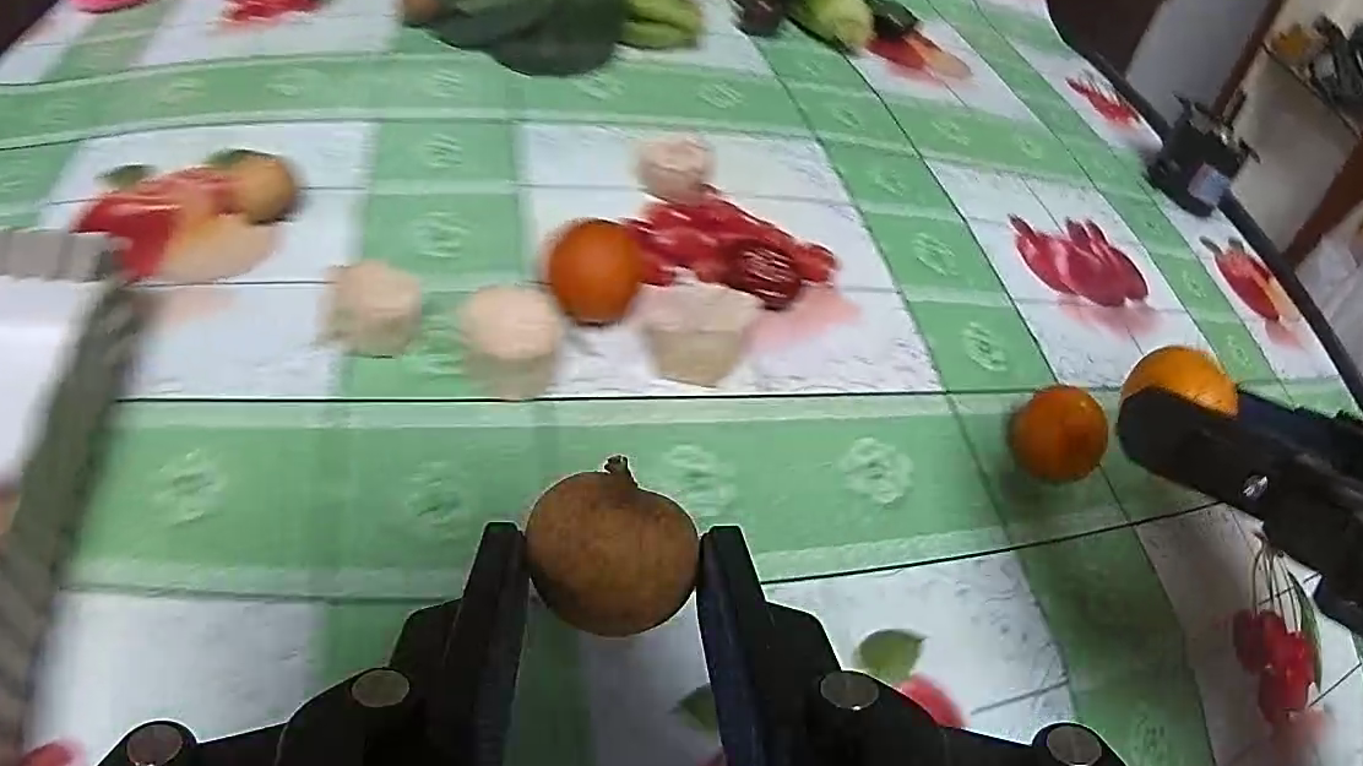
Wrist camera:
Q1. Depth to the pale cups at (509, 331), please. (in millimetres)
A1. 202 millimetres.

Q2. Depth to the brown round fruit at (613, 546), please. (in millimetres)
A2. 108 millimetres.

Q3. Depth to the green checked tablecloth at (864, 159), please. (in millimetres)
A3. 323 millimetres.

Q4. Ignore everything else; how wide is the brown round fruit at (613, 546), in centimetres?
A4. 2.8 centimetres.

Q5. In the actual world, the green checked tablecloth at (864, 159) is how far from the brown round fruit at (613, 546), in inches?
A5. 10.8 inches.

